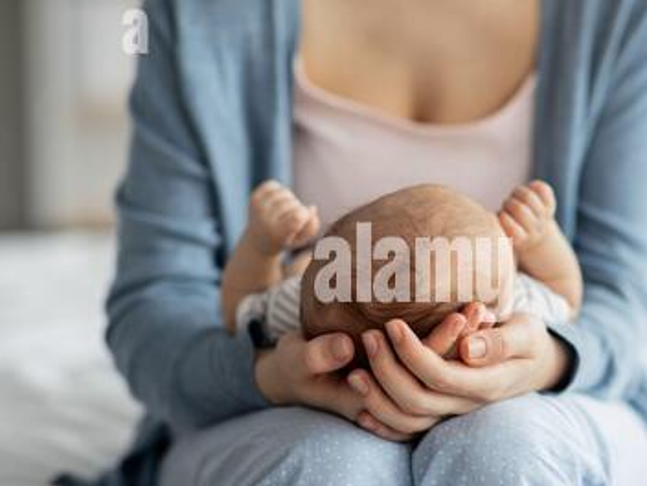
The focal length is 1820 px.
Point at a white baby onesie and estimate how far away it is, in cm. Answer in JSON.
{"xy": [287, 306], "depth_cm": 126.5}
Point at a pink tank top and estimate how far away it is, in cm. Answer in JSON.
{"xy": [403, 150], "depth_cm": 135.6}
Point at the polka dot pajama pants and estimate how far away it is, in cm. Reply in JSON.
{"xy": [416, 483], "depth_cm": 118.2}
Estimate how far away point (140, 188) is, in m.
1.46
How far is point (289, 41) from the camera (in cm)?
141.1
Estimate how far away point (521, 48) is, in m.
1.37
